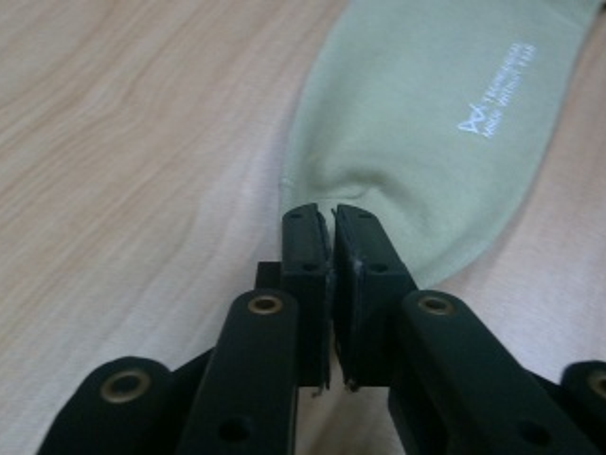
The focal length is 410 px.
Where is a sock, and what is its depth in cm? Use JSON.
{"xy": [425, 122], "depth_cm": 11.5}
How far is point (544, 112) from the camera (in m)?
0.130
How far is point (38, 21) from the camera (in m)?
0.163
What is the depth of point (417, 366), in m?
0.062
